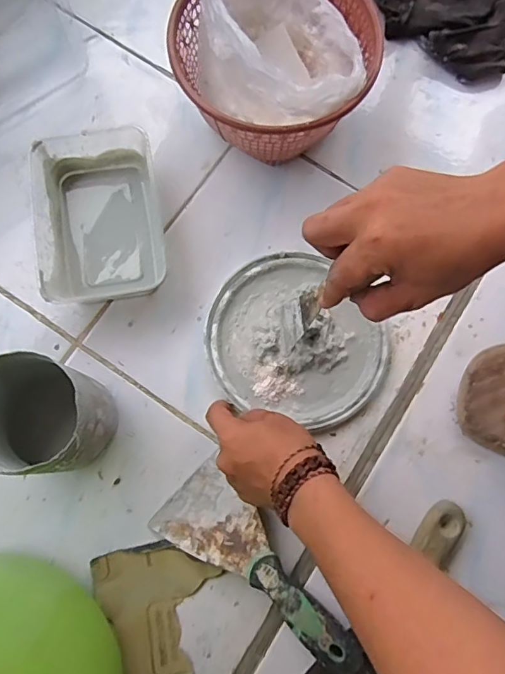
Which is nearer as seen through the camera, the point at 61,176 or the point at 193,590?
the point at 193,590

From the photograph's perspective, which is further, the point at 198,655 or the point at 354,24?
the point at 354,24

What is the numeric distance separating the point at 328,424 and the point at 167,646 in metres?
0.241

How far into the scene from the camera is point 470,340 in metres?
0.462

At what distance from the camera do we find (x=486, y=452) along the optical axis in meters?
0.443

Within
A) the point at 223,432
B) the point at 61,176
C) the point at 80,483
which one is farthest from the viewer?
the point at 61,176

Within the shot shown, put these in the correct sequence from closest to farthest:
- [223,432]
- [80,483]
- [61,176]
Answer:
[223,432]
[80,483]
[61,176]

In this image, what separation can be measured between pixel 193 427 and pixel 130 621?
0.176 metres

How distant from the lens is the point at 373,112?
54.6 centimetres

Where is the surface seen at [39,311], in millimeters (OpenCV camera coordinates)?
(-215, -26, 502)

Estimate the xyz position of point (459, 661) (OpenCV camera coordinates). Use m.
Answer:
(0.098, 0.154, 0.233)

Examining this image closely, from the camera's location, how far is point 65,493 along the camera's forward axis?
462 mm

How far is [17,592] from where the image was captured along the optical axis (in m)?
0.489

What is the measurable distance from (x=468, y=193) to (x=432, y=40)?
1.223 ft

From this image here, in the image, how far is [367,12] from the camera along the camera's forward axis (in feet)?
1.524

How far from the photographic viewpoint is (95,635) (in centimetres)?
50.4

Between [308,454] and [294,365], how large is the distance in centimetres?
12.3

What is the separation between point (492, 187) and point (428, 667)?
0.825 feet

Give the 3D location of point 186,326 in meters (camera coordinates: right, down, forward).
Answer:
(-0.067, -0.011, 0.503)

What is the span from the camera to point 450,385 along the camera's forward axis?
455 mm

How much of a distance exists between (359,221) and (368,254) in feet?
0.066

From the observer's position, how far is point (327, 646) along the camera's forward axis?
371 millimetres

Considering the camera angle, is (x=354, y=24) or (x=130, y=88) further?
(x=130, y=88)
